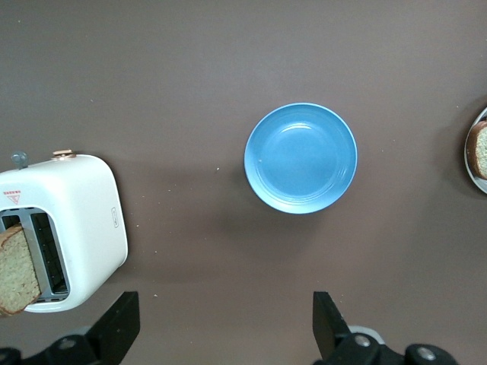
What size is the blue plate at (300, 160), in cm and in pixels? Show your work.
Actual span ≈ 19.6 cm
Edge pixels: (261, 198), (340, 118)
Span in the image = √((340 - 261)² + (198 - 118)²) = 112 px
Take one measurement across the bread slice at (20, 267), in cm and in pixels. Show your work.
Actual span ≈ 11.8 cm
Edge pixels: (20, 226), (20, 312)
Span in the image = 312 - 226 = 86 px
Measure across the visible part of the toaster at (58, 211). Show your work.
Actual span ≈ 22.1 cm
Edge pixels: (43, 162), (87, 298)
Span in the image = √((87 - 43)² + (298 - 162)²) = 143 px
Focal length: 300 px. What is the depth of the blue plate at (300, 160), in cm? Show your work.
Distance = focal length · actual span / span in the image = 300 · 19.6 / 112 = 52.5 cm
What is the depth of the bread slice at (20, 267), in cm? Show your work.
Distance = focal length · actual span / span in the image = 300 · 11.8 / 86 = 41.2 cm
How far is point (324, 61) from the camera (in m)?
0.51
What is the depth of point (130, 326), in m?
0.14
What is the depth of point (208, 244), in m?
0.59
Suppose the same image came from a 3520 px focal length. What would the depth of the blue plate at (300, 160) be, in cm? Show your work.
Distance = focal length · actual span / span in the image = 3520 · 19.6 / 112 = 616.0 cm
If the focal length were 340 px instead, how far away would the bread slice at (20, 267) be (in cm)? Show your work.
Distance = focal length · actual span / span in the image = 340 · 11.8 / 86 = 46.7 cm
